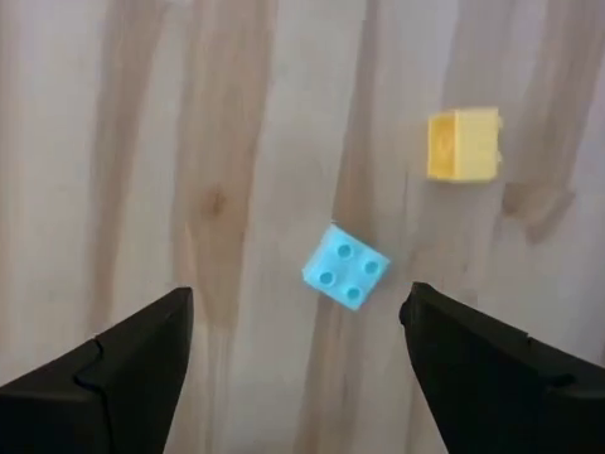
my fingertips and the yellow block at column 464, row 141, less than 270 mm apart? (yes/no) yes
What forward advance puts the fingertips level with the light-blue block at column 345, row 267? 9.1 cm
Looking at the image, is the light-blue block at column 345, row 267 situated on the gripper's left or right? right
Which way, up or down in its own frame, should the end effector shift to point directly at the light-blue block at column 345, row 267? down
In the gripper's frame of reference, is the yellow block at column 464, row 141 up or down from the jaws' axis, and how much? up by 3.0 cm
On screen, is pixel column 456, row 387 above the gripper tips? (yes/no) no
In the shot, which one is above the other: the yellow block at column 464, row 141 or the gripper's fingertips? the yellow block at column 464, row 141
